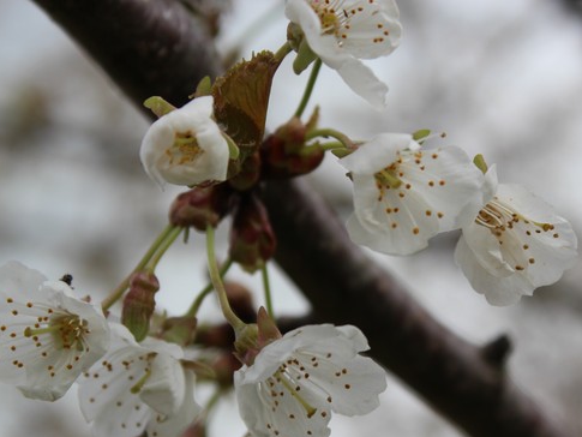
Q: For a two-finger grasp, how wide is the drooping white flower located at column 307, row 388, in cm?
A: Roughly 2.3 centimeters.
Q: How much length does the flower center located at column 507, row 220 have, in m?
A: About 0.013 meters.
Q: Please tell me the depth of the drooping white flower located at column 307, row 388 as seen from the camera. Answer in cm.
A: About 19.0 centimeters from the camera.
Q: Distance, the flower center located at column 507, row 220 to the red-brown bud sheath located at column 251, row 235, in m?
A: roughly 0.042 meters
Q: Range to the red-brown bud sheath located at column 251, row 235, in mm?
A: Estimated at 195 millimeters.
